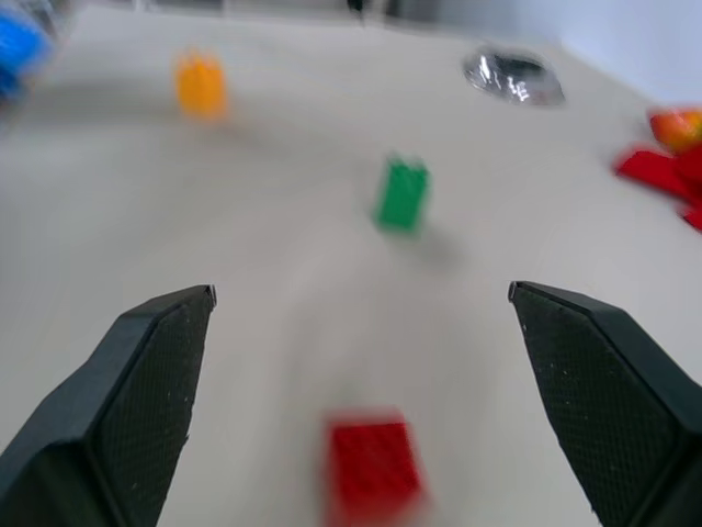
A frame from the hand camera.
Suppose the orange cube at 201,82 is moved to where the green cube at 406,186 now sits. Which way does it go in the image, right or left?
right
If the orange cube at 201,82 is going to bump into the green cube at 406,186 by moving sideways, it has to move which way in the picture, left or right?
right
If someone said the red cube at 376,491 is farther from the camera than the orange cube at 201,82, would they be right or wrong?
wrong
